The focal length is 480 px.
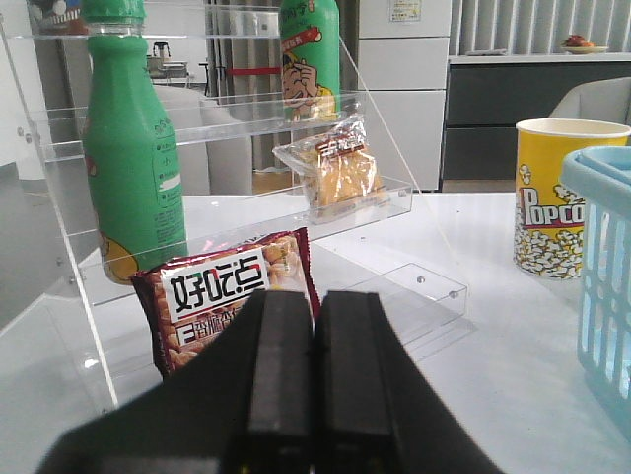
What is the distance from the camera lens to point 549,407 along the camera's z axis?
1.244 feet

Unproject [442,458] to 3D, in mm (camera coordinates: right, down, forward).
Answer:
(17, 33, 65)

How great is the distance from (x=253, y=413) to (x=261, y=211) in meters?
0.770

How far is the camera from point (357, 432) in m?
0.069

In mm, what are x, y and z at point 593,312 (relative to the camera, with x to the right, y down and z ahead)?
(215, 76, 379)

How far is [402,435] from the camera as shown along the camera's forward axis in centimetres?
6.9

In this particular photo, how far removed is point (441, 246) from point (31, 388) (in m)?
0.509

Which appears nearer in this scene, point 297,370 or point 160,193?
point 297,370

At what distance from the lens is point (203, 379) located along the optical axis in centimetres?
7.8

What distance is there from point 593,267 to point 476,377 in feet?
0.429

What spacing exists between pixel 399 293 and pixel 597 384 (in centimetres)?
21.7

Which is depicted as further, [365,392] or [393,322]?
[393,322]

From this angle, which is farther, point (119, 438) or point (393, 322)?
point (393, 322)

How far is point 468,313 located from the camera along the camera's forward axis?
0.513 meters

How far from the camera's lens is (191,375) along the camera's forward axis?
0.261 ft

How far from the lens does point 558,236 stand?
557 millimetres

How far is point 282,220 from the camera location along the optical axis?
1.413ft
